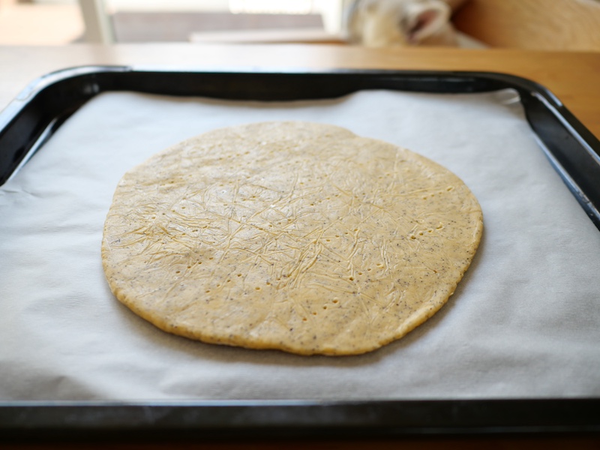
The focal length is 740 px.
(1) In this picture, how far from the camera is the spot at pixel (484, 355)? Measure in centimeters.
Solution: about 41.8 centimeters
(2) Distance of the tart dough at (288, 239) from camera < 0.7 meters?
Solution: yes
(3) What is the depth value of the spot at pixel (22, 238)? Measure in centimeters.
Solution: about 48.5 centimeters
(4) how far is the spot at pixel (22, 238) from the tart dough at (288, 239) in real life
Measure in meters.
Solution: about 0.173 meters
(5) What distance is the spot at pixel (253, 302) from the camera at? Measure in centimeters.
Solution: about 44.0 centimeters
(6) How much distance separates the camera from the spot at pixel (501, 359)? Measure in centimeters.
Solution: about 41.6 centimeters
